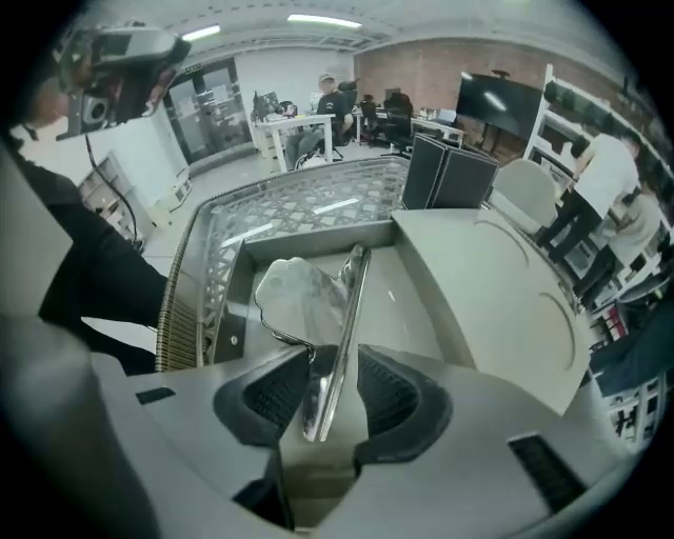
Find a grey open container. Give the pixel, then the depth in centimeters.
(421,311), 14 centimetres
